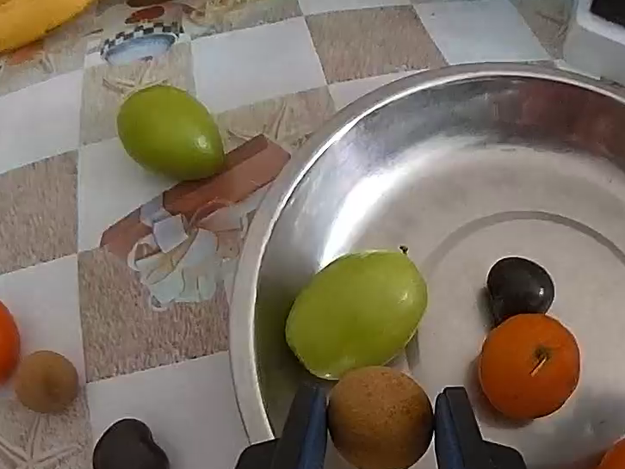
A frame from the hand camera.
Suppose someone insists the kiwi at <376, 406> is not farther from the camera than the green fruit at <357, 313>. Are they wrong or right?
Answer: Right.
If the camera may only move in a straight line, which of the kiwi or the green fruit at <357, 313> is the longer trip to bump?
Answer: The green fruit.
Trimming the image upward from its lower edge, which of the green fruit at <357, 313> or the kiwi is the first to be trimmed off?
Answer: The kiwi.
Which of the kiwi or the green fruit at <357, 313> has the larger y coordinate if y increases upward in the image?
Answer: The green fruit.
